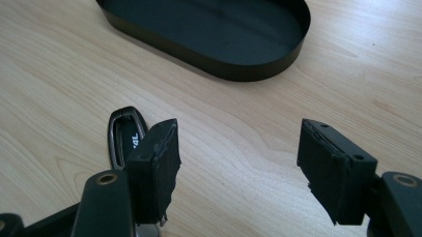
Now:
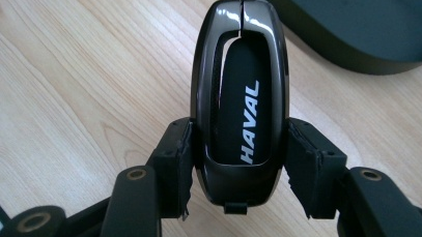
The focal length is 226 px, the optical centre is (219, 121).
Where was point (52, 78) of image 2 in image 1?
[15, 133]
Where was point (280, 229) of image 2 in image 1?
[208, 207]
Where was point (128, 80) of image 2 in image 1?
[76, 122]
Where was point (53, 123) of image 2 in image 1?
[13, 167]
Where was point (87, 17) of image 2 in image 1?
[46, 87]
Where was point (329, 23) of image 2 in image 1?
[218, 56]
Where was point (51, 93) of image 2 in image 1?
[13, 144]
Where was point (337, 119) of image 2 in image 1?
[237, 114]
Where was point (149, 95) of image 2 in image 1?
[94, 129]
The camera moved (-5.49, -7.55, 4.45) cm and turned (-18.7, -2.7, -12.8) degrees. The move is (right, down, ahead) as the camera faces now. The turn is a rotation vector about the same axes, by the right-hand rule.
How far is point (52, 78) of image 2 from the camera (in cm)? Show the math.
Same point in image 1: (15, 133)
Lens distortion: small
Without the rotation = (15, 133) rotated by (18.7, 2.7, 12.8) degrees = (31, 13)
Disparity in y = 13 − 78 = -65 px
Pixels from centre = 13 − 121 = -108 px
Depth = (focal length × move down − pixels from centre × move ahead) ÷ disparity = (226 × (-7.55) − (-108) × 4.45) ÷ (-65) = (-1706.3 − (-480.6)) ÷ (-65) = -1225.7 ÷ (-65) = 18.9 cm
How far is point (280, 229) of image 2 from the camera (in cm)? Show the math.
Same point in image 1: (208, 207)
Lens distortion: small
Without the rotation = (208, 207) rotated by (18.7, 2.7, 12.8) degrees = (209, 127)
Disparity in y = 127 − 229 = -102 px
Pixels from centre = 127 − 121 = 6 px
Depth = (focal length × move down − pixels from centre × move ahead) ÷ disparity = (226 × (-7.55) − 6 × 4.45) ÷ (-102) = (-1706.3 − 26.7) ÷ (-102) = -1733 ÷ (-102) = 17.0 cm
